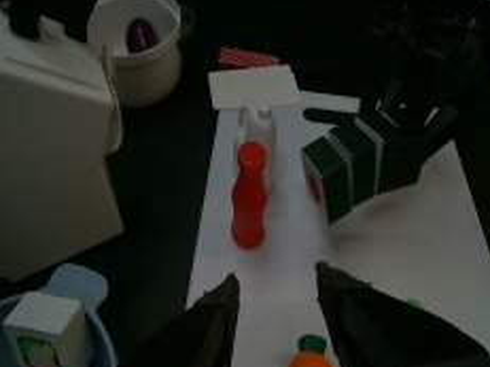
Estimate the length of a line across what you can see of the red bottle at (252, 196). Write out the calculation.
True span ≈ 2.8 cm
Edges: (232, 196), (266, 196)
Apparent span = 266 - 232 = 34 px
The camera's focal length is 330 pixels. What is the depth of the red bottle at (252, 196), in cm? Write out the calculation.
Distance = focal length · true span / apparent span = 330 · 2.8 / 34 = 27.2 cm
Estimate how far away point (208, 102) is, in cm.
40.6
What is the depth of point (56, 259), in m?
0.283
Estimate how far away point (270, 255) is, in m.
0.310
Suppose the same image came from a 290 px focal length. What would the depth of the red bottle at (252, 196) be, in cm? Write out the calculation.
Distance = focal length · true span / apparent span = 290 · 2.8 / 34 = 23.9 cm
